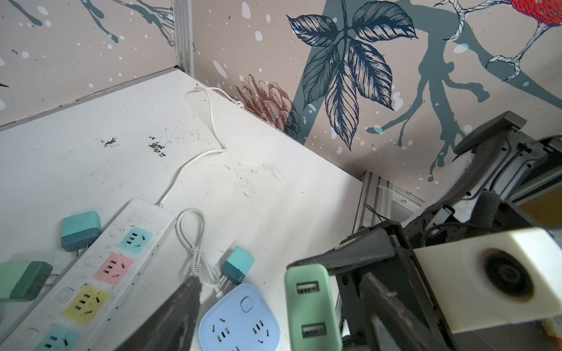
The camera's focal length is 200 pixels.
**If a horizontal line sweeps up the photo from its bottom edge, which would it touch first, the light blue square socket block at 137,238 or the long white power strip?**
the long white power strip

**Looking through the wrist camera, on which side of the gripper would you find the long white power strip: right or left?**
left

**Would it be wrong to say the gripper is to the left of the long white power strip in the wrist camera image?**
yes

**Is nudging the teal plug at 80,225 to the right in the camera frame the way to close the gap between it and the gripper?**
yes

